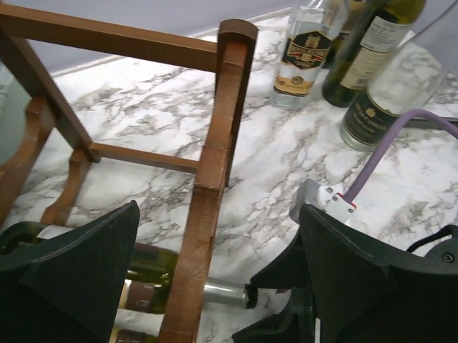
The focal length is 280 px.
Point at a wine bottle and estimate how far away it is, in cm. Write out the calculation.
Position in the image: (401, 87)
Opposite edges: (389, 59), (428, 99)
Apparent span = √((428 - 389)² + (99 - 59)²) = 56 px
True span ≈ 7.6 cm
Depth = focal length × true span / apparent span = 280 × 7.6 / 56 = 38.0 cm
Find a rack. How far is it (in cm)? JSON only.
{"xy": [227, 57], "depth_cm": 20.1}
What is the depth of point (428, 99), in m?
0.378
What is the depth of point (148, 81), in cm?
51.7
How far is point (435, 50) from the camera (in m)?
0.327
